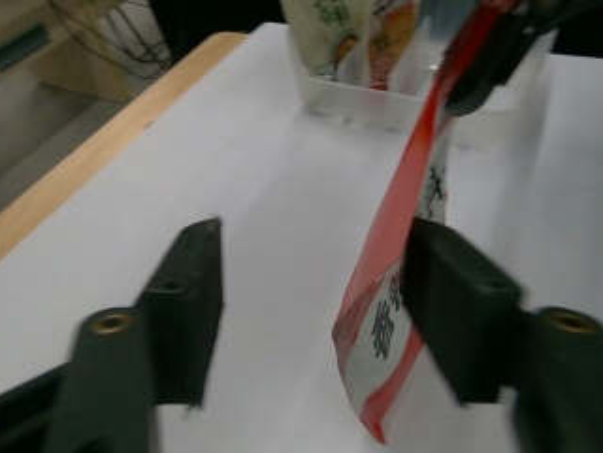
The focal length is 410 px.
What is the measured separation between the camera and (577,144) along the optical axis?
1.296ft

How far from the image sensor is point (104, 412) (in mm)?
49

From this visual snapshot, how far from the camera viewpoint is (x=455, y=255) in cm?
8.4

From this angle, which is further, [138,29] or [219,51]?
[138,29]

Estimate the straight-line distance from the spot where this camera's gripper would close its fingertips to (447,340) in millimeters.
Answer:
45

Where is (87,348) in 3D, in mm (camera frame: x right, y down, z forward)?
(-33, 19, 60)

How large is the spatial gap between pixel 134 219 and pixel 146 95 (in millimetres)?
259

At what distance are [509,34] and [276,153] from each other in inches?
11.15

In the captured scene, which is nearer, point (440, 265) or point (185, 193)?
point (440, 265)

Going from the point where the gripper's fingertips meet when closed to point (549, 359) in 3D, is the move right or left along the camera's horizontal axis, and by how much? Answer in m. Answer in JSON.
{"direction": "right", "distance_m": 0.034}

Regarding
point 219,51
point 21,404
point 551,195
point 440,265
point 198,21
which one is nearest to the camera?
point 21,404

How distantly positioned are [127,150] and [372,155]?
273mm

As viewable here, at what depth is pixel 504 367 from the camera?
0.075 metres

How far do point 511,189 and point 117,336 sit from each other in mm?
373

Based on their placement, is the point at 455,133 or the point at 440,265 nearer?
the point at 440,265

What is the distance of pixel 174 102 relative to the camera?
0.541m

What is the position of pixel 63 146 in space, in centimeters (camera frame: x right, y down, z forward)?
(-90.9, -30.6, 148.9)

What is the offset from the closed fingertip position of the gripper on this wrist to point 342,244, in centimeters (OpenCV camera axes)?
(3.2, 0.7, 22.9)

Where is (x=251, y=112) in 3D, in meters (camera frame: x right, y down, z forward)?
(-0.059, -0.134, 0.477)

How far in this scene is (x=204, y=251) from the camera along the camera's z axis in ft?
0.286

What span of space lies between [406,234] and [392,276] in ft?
0.038

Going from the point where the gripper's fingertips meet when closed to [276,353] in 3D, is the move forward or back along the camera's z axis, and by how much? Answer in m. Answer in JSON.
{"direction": "forward", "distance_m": 0.175}

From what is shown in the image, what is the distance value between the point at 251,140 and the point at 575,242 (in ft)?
1.009

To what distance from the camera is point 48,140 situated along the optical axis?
59.87 inches

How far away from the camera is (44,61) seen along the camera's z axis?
1.669 meters

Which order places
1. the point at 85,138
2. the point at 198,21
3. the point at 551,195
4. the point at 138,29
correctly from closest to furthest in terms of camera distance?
the point at 551,195 → the point at 198,21 → the point at 85,138 → the point at 138,29

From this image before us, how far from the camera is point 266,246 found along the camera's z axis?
35.0 cm
